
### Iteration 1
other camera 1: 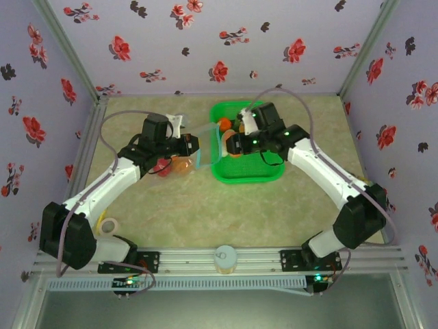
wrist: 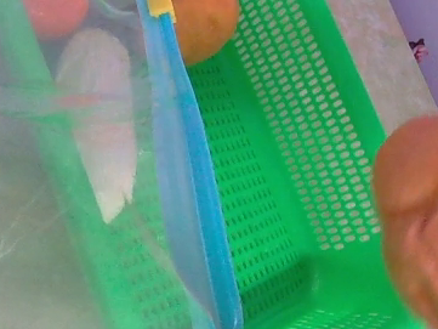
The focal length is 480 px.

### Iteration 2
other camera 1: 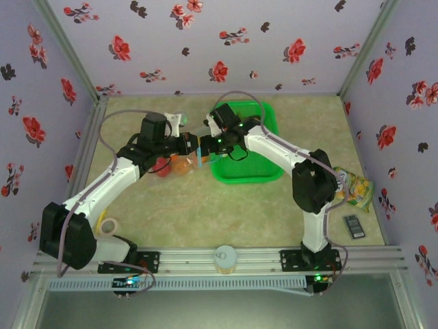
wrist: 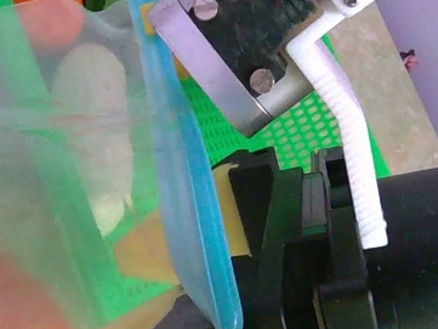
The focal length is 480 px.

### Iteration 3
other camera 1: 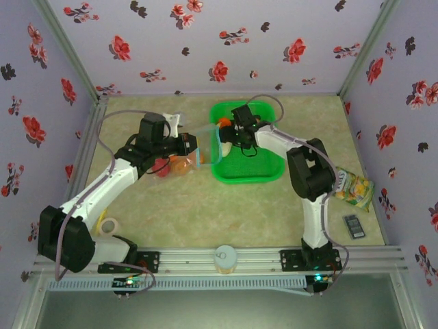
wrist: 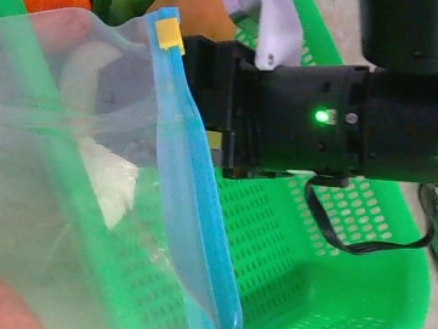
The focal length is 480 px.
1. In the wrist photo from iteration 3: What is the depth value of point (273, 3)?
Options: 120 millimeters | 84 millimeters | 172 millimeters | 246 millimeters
246 millimeters
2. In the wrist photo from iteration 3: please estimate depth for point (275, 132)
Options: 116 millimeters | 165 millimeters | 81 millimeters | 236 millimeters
236 millimeters
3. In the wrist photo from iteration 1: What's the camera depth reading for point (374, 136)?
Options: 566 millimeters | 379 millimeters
379 millimeters
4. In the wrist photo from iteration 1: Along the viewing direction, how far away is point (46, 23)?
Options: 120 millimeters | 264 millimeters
264 millimeters
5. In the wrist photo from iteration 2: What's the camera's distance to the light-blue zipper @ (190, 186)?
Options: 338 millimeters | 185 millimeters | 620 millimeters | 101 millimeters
101 millimeters
